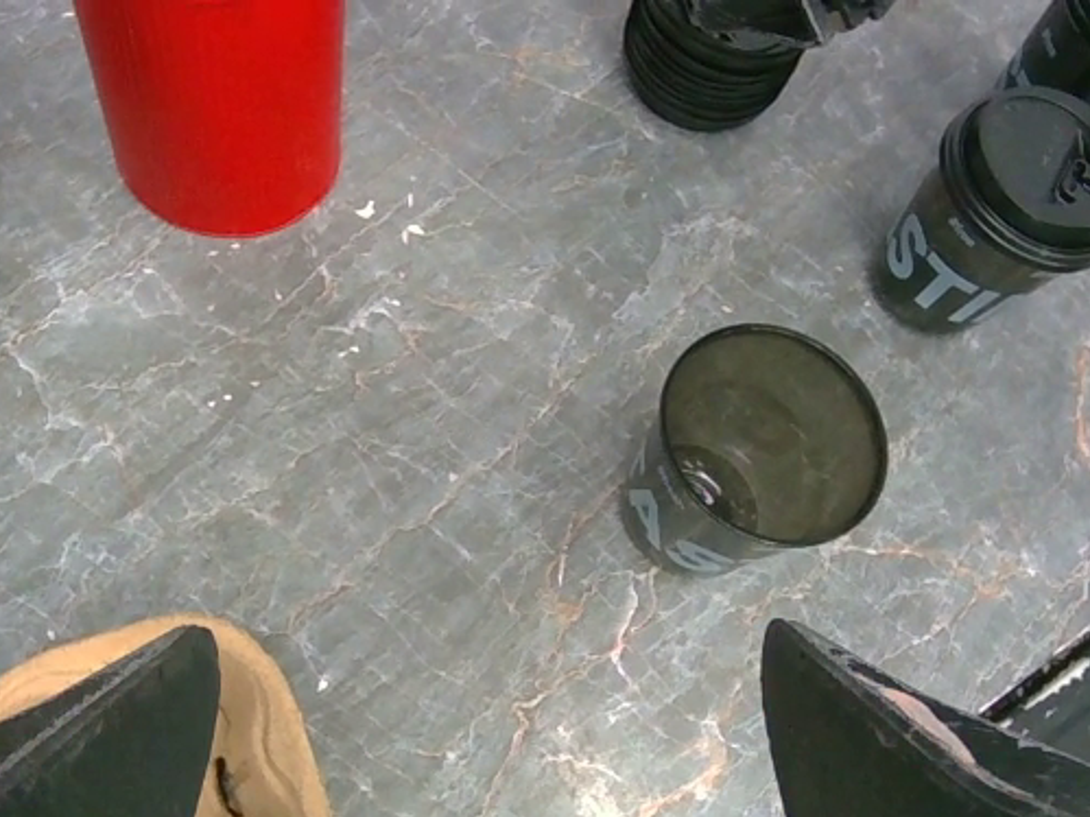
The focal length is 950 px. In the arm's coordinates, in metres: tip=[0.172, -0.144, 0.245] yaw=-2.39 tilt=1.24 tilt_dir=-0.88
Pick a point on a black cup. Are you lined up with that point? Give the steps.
Black cup: at (1019, 212)
Going straight down, the gripper lands at: (391, 782)
Gap right in the image ≈ 0.248 m
Gap up in the image ≈ 0.221 m
Image right, in the arm's axes = (cos(yaw), sin(yaw)) = (cos(-2.39), sin(-2.39)) = (-0.731, -0.683)
Image up, in the arm's axes = (-sin(yaw), cos(yaw)) = (0.683, -0.731)
Move = gap right × image right + gap up × image up = 0.248 × (-0.731, -0.683) + 0.221 × (0.683, -0.731) = (-0.030, -0.331) m
Goal = tip + move = (0.172, -0.144) + (-0.030, -0.331) = (0.142, -0.475) m
Length of the move = √((-0.030)² + (-0.331)²) = 0.332 m
Lined up (within 0.02 m)? 0.332 ≥ 0.02, so no
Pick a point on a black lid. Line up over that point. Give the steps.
Black lid: at (1051, 154)
Going straight down, the gripper lands at: (391, 782)
Gap right in the image ≈ 0.272 m
Gap up in the image ≈ 0.255 m
Image right, in the arm's axes = (cos(yaw), sin(yaw)) = (cos(-2.39), sin(-2.39)) = (-0.731, -0.683)
Image up, in the arm's axes = (-sin(yaw), cos(yaw)) = (0.683, -0.731)
Move = gap right × image right + gap up × image up = 0.272 × (-0.731, -0.683) + 0.255 × (0.683, -0.731) = (-0.025, -0.372) m
Goal = tip + move = (0.172, -0.144) + (-0.025, -0.372) = (0.147, -0.516) m
Length of the move = √((-0.025)² + (-0.372)²) = 0.373 m
Already lined up (within 0.02 m)? 0.373 ≥ 0.02, so no
